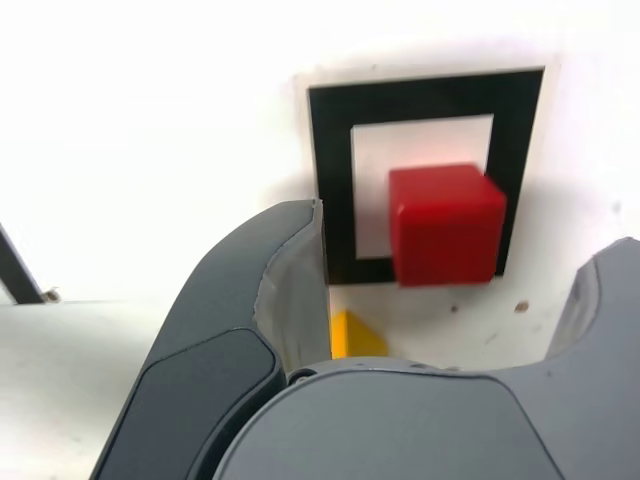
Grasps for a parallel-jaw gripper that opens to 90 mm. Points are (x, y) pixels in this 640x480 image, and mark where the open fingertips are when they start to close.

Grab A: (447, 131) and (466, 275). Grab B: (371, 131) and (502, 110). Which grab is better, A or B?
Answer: A

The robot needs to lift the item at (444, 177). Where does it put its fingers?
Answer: [[393, 265], [479, 154]]

